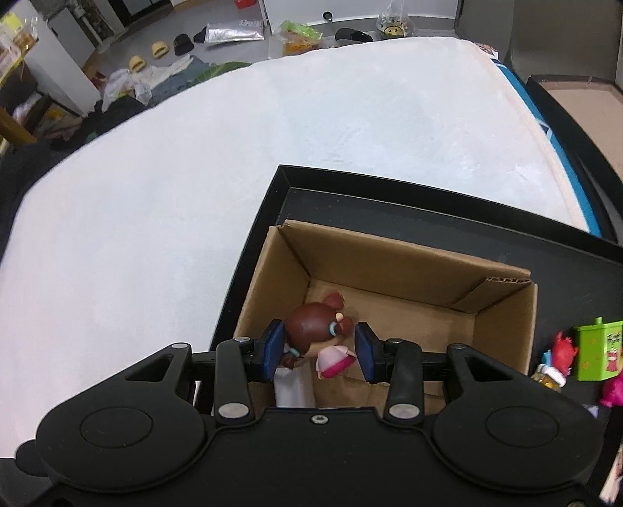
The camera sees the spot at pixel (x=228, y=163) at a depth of 32.1 cm.
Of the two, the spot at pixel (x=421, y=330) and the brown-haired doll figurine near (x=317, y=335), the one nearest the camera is the brown-haired doll figurine near (x=317, y=335).
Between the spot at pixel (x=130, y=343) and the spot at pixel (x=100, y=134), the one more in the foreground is the spot at pixel (x=130, y=343).
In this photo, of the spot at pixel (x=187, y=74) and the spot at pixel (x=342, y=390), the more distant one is the spot at pixel (x=187, y=74).
